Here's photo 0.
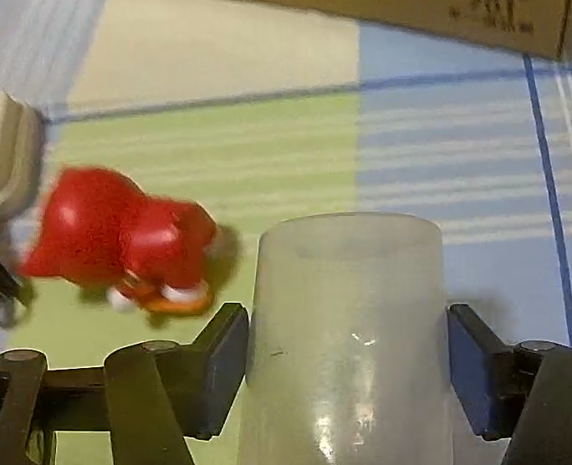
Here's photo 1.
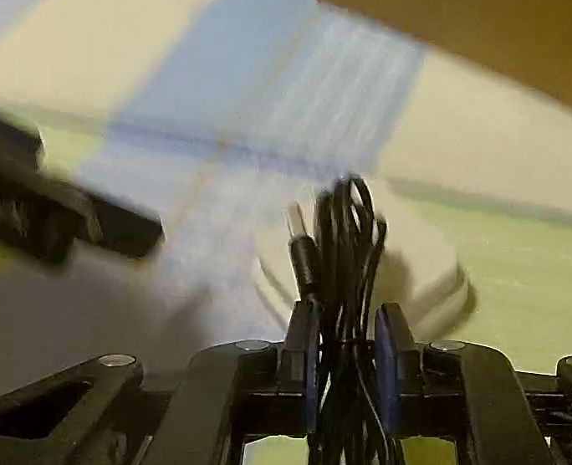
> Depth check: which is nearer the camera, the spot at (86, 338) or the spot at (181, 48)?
The spot at (86, 338)
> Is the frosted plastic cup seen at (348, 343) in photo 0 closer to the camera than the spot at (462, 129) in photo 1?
Yes
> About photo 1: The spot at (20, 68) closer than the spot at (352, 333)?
No
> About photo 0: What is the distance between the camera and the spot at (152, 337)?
232 millimetres
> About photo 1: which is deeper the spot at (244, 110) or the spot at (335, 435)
The spot at (244, 110)
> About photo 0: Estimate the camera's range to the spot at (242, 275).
235 millimetres
